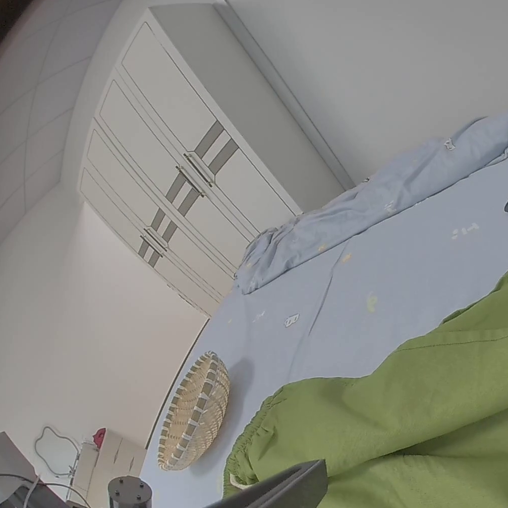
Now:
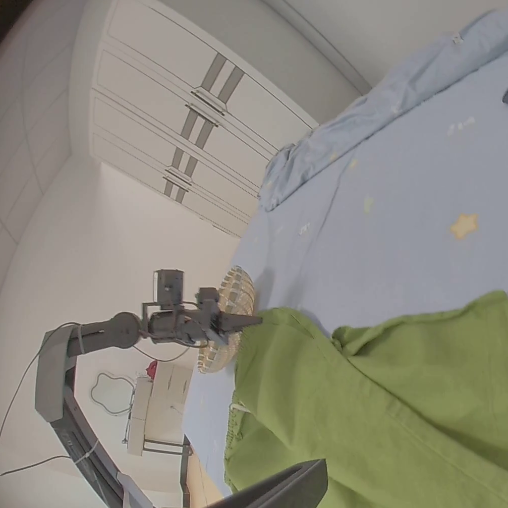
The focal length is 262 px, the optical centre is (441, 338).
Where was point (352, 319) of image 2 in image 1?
hidden
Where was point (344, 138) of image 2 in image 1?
[335, 231]
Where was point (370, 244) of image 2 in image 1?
[381, 349]
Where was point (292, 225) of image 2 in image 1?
[275, 314]
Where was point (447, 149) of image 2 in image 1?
[456, 254]
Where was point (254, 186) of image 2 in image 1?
[229, 264]
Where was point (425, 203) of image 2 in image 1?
[442, 310]
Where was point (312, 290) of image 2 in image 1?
hidden
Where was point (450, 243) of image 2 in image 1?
hidden
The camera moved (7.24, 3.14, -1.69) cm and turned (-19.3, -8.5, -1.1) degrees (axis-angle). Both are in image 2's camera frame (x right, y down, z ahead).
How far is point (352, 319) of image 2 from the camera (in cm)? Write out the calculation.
Match in image 1: hidden, so can't triangulate
Estimated depth ~ 31.5 cm
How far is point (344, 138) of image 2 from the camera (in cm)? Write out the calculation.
Match in image 1: (335, 231)
Lens distortion: too large to triangulate
Estimated depth ~ 60.6 cm
